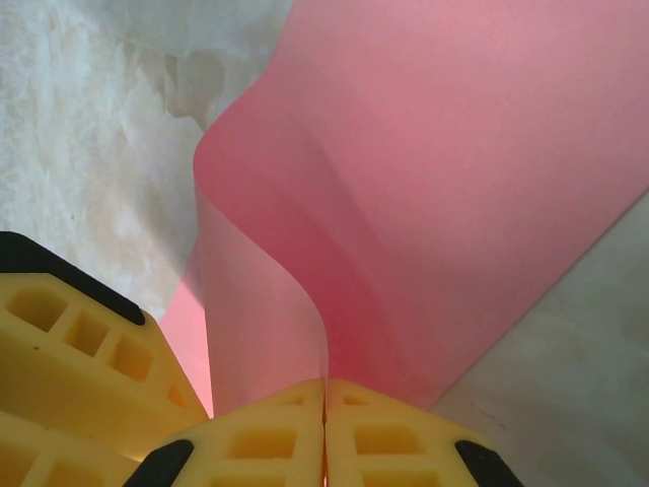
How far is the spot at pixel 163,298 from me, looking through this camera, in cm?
16.3 centimeters
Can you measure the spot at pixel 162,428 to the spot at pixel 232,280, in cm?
5.1 centimeters
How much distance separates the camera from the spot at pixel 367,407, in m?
0.075 meters
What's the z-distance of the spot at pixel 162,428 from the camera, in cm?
9.3 centimeters
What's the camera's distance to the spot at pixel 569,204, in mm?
72 millimeters
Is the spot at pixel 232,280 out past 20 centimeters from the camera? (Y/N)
N
